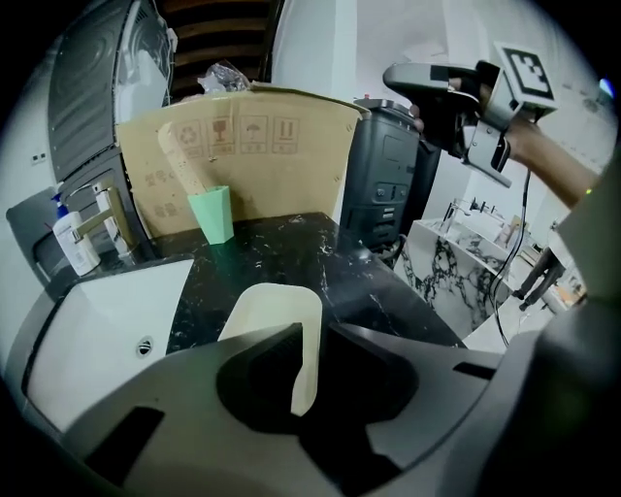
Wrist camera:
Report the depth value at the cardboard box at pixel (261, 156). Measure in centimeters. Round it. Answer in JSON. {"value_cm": 25}
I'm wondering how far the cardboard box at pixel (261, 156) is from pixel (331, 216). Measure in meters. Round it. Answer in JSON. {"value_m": 0.25}
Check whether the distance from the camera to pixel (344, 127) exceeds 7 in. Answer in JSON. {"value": true}
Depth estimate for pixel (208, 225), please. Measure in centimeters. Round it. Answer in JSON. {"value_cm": 22}
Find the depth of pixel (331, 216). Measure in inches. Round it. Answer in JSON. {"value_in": 17}
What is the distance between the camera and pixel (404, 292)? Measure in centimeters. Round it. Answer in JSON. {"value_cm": 17}
